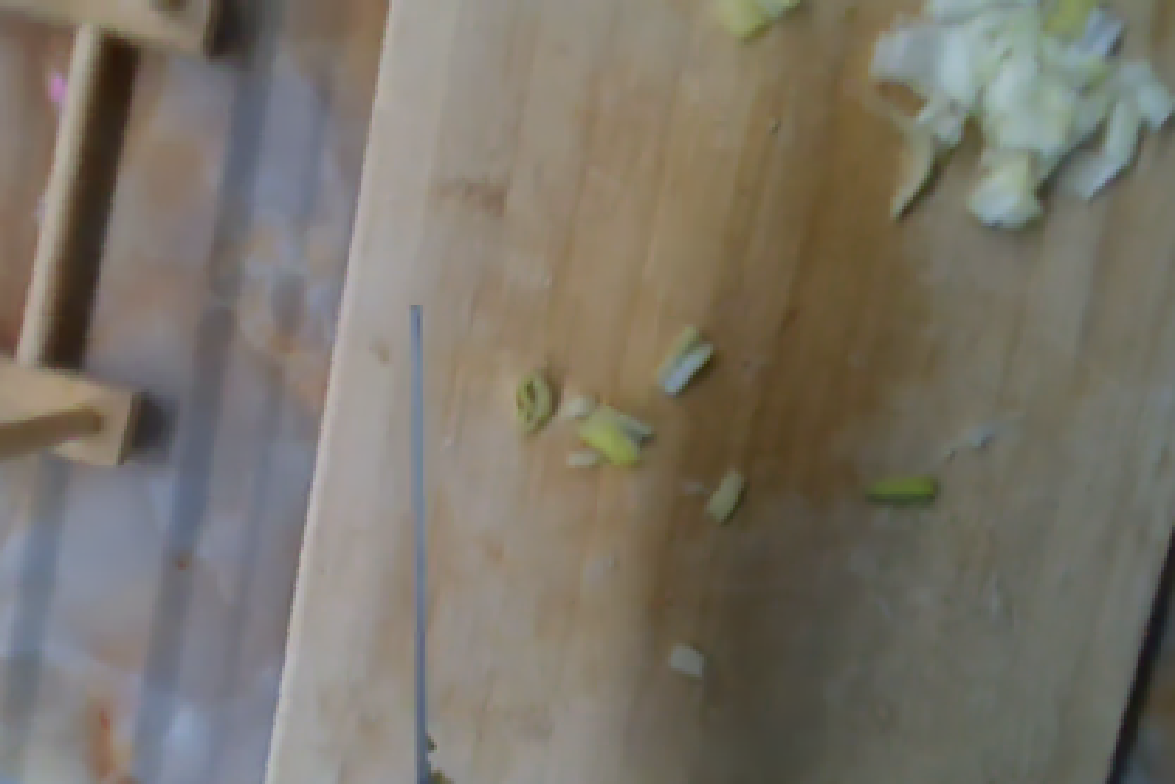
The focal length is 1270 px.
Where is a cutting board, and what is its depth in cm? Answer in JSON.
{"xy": [629, 170], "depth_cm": 33.8}
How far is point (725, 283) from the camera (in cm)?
34.2
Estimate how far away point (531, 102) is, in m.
0.34
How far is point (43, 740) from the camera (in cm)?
37.9
